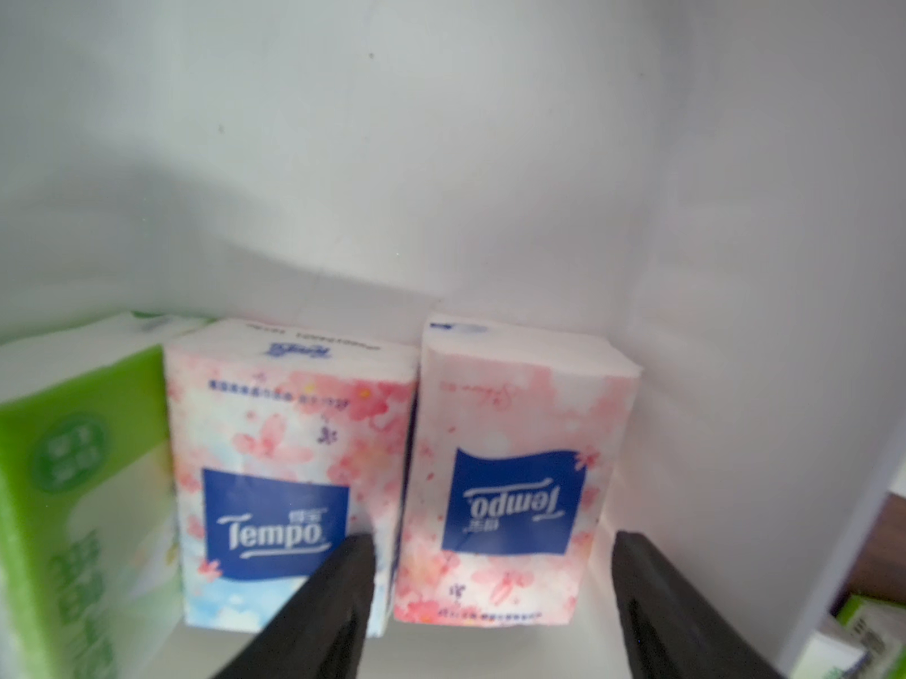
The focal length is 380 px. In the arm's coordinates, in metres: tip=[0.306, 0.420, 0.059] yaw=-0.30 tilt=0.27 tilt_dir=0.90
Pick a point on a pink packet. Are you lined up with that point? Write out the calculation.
Pink packet: at (511, 487)
Going straight down, the gripper lands at: (491, 561)
Error right in the picture ≈ 0.004 m
Error up in the picture ≈ 0.020 m
Picture right, in the arm's axes = (cos(yaw), sin(yaw)) = (cos(-0.30), sin(-0.30)) = (0.955, -0.296)
Picture up, in the arm's axes = (-sin(yaw), cos(yaw)) = (0.296, 0.955)
Move = error right × picture right + error up × picture up = 0.004 × (0.955, -0.296) + 0.020 × (0.296, 0.955) = (0.010, 0.018) m
Target = tip + move = (0.306, 0.420) + (0.010, 0.018) = (0.316, 0.438) m
Length of the move = √(0.010² + 0.018²) = 0.021 m
Lined up (within 0.02 m)? 0.021 ≥ 0.02, so no
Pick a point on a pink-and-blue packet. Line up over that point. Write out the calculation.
Pink-and-blue packet: at (281, 470)
Going straight down, the gripper lands at: (491, 561)
Error right in the picture ≈ -0.047 m
Error up in the picture ≈ 0.026 m
Picture right, in the arm's axes = (cos(yaw), sin(yaw)) = (cos(-0.30), sin(-0.30)) = (0.955, -0.296)
Picture up, in the arm's axes = (-sin(yaw), cos(yaw)) = (0.296, 0.955)
Move = error right × picture right + error up × picture up = -0.047 × (0.955, -0.296) + 0.026 × (0.296, 0.955) = (-0.037, 0.039) m
Target = tip + move = (0.306, 0.420) + (-0.037, 0.039) = (0.269, 0.459) m
Length of the move = √((-0.037)² + 0.039²) = 0.054 m
Lined up already (within 0.02 m)? 0.054 ≥ 0.02, so no
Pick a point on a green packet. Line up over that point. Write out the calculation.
Green packet: at (64, 470)
Going straight down, the gripper lands at: (491, 561)
Error right in the picture ≈ -0.076 m
Error up in the picture ≈ 0.035 m
Picture right, in the arm's axes = (cos(yaw), sin(yaw)) = (cos(-0.30), sin(-0.30)) = (0.955, -0.296)
Picture up, in the arm's axes = (-sin(yaw), cos(yaw)) = (0.296, 0.955)
Move = error right × picture right + error up × picture up = -0.076 × (0.955, -0.296) + 0.035 × (0.296, 0.955) = (-0.062, 0.056) m
Target = tip + move = (0.306, 0.420) + (-0.062, 0.056) = (0.244, 0.476) m
Length of the move = √((-0.062)² + 0.056²) = 0.084 m
Lined up already (within 0.02 m)? 0.084 ≥ 0.02, so no
